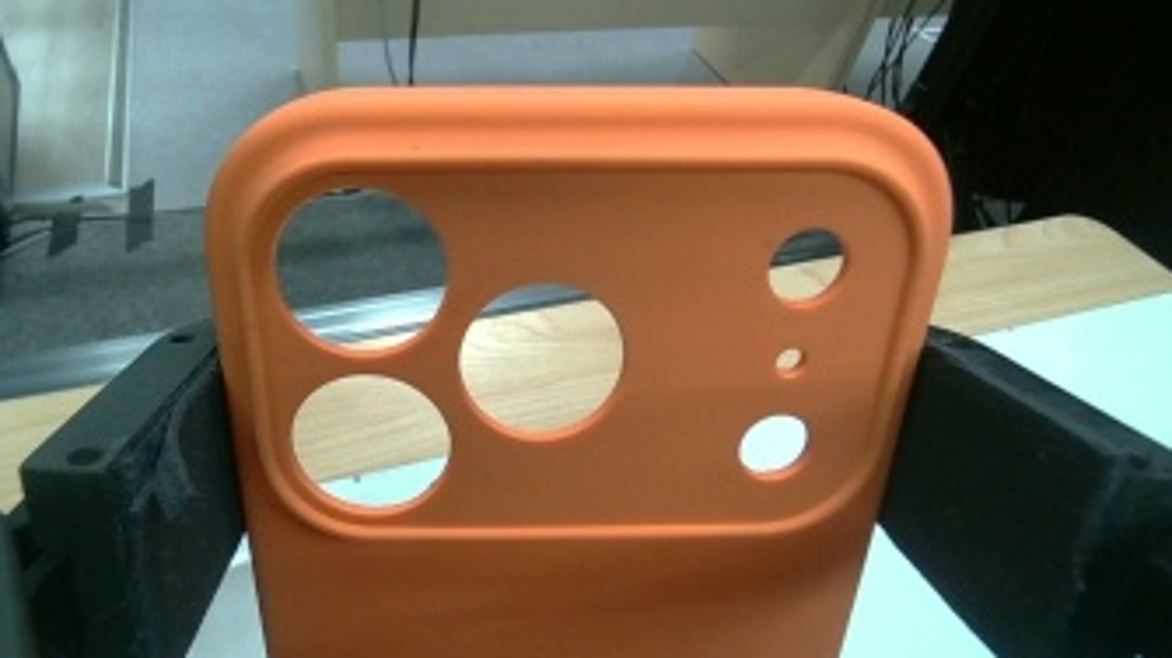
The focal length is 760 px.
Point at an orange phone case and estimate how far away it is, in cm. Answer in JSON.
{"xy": [575, 614], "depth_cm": 9.3}
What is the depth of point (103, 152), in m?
1.651
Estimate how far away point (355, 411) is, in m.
0.402
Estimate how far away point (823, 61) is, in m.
1.778
